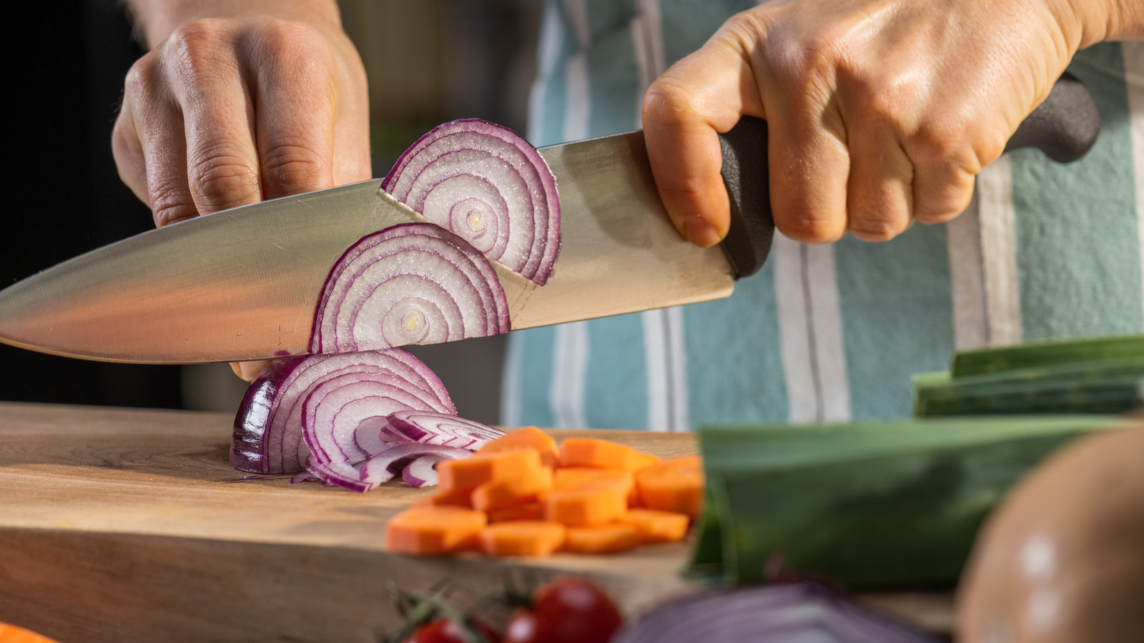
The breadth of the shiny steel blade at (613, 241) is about 5.0 cm.
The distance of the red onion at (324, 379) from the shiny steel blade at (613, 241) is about 9.0 cm.
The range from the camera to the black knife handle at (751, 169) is 31.8 cm.
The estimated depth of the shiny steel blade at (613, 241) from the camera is 32.0 cm.
